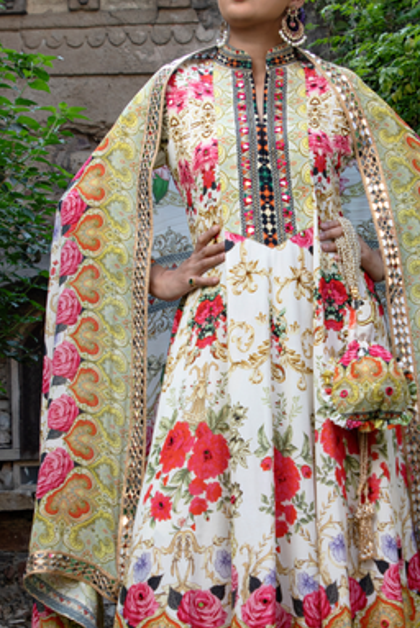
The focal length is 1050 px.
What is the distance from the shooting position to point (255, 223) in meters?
2.30

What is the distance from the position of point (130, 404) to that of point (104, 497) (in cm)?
22

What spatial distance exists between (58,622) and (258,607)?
1.45 ft

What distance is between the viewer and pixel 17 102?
4.55 meters

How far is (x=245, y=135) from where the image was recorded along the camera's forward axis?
2.39 meters

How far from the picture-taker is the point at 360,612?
206 centimetres

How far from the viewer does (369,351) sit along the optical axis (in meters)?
2.13

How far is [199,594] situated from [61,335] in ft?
2.14

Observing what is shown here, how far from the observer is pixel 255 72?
2.51m

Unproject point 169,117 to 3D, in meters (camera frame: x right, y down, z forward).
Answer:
(-0.09, -0.46, 2.52)

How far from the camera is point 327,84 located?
2513 millimetres

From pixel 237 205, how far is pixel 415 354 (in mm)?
518

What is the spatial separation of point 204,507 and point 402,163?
0.97 metres

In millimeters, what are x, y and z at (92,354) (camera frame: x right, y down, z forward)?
(-257, 92, 2298)

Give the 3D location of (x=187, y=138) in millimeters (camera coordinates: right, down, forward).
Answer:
(-50, -398, 2446)

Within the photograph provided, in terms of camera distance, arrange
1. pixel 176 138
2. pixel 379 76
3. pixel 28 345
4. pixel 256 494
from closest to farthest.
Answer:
pixel 256 494 → pixel 176 138 → pixel 379 76 → pixel 28 345

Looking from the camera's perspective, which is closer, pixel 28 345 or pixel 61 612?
pixel 61 612

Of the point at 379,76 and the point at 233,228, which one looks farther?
the point at 379,76

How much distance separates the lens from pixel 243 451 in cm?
210

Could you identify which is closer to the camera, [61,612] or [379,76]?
[61,612]

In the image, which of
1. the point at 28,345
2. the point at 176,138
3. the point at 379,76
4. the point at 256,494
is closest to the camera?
the point at 256,494

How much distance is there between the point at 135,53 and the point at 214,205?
5045 mm

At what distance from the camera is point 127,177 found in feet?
8.06
